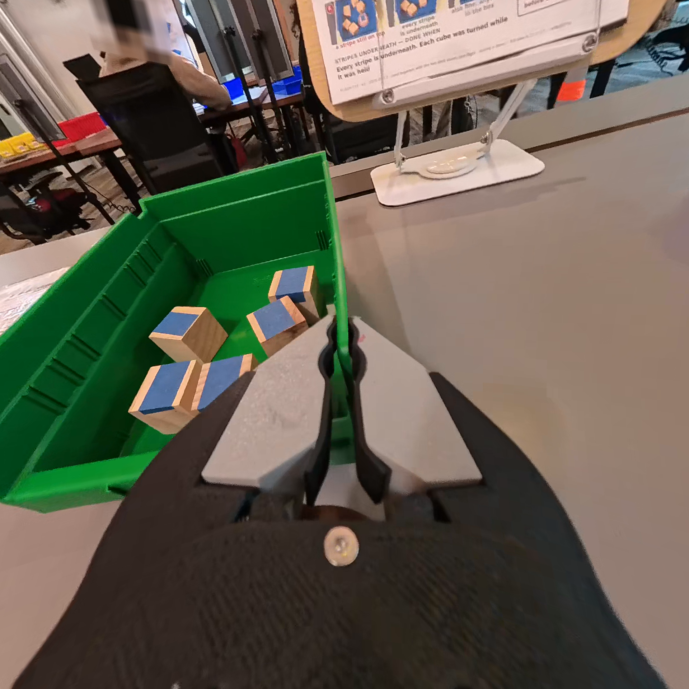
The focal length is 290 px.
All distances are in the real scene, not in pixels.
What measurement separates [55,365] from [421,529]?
0.26 m

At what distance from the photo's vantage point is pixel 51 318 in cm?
20.5

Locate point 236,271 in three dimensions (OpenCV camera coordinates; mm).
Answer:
(-140, -95, 375)

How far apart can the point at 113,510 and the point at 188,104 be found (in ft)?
6.73

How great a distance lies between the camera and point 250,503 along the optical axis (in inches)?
2.37

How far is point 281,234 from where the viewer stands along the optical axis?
0.35m

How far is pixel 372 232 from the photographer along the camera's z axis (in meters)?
0.38

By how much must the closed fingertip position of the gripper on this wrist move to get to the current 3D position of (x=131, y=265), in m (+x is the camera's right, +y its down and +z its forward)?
(-0.207, -0.062, 0.129)

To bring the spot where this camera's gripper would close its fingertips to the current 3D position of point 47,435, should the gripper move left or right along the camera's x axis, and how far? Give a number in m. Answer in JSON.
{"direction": "left", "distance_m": 0.188}

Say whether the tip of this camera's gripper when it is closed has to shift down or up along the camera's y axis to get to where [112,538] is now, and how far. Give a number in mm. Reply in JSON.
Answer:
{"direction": "down", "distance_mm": 51}

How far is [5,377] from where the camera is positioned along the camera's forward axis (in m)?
0.17

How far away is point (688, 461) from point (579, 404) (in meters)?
0.05

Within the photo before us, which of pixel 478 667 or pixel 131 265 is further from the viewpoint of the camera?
pixel 131 265

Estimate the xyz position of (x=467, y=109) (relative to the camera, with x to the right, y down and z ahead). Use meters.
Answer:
(0.781, -1.491, 1.837)

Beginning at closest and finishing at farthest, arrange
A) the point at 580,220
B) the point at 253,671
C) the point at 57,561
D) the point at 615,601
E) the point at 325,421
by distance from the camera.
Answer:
the point at 253,671 < the point at 325,421 < the point at 615,601 < the point at 57,561 < the point at 580,220

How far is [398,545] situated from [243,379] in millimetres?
64

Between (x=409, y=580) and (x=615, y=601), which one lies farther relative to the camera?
(x=615, y=601)

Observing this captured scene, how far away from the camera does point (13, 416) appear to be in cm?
17.0

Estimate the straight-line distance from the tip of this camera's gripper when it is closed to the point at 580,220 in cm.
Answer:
31.1

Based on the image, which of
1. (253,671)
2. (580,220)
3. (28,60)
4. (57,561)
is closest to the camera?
(253,671)

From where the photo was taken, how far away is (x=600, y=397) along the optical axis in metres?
0.18

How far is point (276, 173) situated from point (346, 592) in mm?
356

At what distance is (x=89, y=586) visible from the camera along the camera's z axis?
1.89 inches

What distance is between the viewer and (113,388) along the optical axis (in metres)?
0.23

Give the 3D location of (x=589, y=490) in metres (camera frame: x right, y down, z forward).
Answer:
(0.127, 0.076, 0.150)

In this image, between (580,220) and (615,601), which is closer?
(615,601)

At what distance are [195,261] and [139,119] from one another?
1.85 meters
